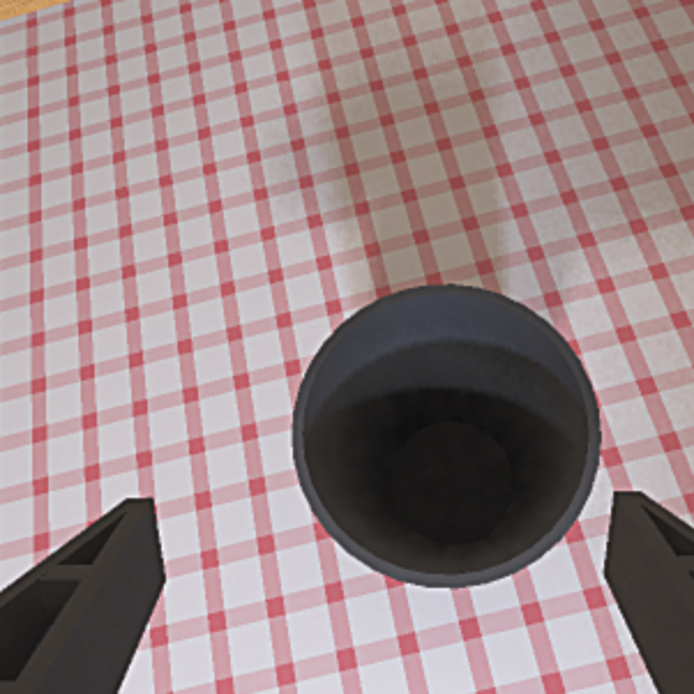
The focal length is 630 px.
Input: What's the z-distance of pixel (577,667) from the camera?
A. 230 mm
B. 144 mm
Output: A
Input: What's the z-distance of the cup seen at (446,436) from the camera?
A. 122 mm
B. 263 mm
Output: B
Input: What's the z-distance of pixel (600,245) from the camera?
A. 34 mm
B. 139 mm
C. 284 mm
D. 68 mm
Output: C
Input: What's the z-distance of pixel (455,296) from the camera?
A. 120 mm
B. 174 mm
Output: B
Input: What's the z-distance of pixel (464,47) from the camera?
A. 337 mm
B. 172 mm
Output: A
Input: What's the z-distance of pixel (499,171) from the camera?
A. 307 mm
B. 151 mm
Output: A
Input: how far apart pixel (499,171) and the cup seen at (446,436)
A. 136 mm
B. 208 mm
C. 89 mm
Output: A
